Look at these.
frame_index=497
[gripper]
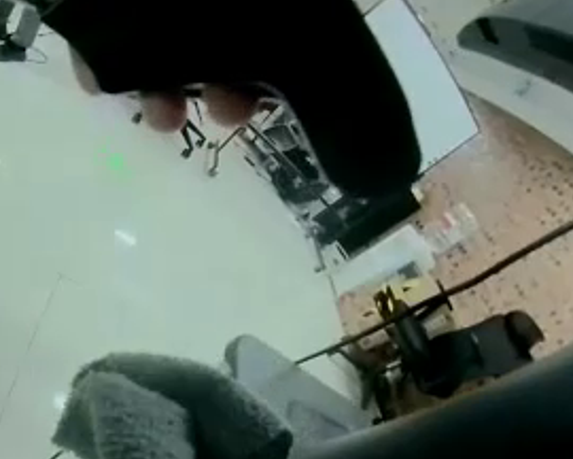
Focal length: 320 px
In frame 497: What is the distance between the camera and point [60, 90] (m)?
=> Approximately 1.56 m.
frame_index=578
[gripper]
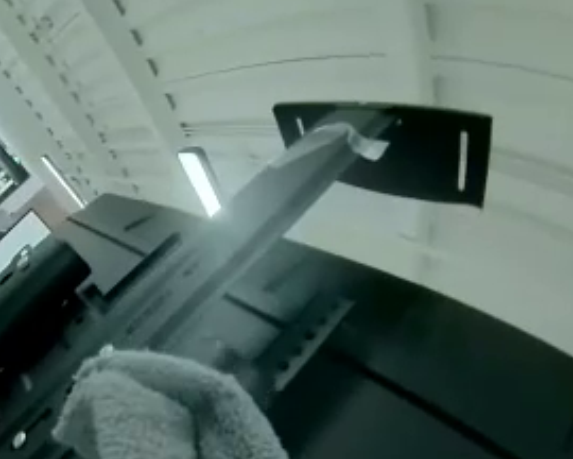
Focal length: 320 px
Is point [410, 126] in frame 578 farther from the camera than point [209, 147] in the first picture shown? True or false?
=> False.
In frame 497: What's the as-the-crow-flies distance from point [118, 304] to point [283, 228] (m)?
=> Approximately 2.07 m.
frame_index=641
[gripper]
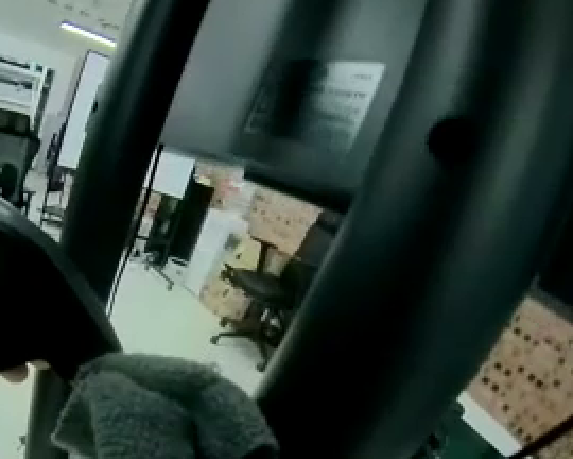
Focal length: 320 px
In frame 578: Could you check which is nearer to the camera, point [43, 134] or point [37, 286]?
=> Point [37, 286].
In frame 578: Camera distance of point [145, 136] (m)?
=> Approximately 2.77 m.
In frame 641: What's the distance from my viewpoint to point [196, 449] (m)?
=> Approximately 0.08 m.
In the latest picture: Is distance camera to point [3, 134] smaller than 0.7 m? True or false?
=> False.
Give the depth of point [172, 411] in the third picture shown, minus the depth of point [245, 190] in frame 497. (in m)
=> -2.67 m.
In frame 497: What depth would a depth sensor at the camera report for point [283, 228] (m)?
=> Approximately 2.92 m.
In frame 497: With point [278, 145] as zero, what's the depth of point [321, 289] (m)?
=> Approximately -1.17 m.
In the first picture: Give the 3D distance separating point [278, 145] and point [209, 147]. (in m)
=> Approximately 1.38 m.
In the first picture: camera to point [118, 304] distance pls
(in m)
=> Approximately 0.93 m.
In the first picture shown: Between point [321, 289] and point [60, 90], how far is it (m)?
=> Approximately 2.35 m.
